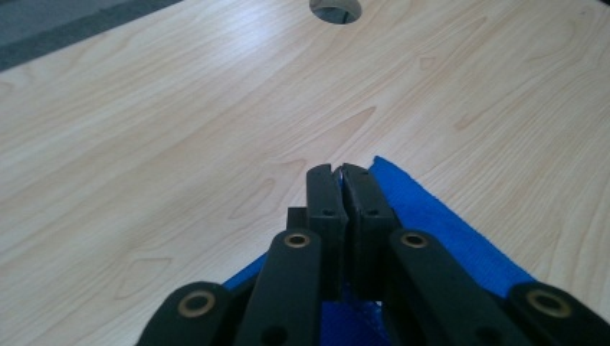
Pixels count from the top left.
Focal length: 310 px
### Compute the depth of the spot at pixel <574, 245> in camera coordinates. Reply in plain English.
Approximately 197 mm.

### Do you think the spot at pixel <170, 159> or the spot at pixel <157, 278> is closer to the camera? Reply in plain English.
The spot at pixel <157, 278> is closer.

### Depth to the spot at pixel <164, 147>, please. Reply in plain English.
Roughly 202 mm.

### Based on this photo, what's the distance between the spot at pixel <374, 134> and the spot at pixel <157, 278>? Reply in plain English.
I'd say 163 mm.

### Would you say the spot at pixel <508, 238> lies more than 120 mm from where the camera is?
Yes

